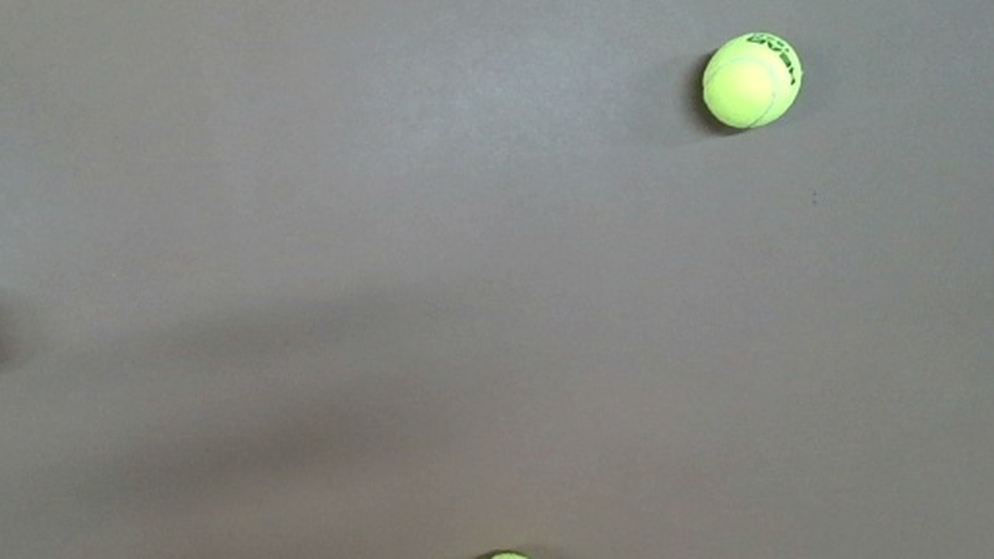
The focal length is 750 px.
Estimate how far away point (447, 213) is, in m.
0.602
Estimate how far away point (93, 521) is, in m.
0.665
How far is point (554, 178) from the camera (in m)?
0.595
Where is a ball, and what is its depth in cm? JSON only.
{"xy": [753, 76], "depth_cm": 52.4}
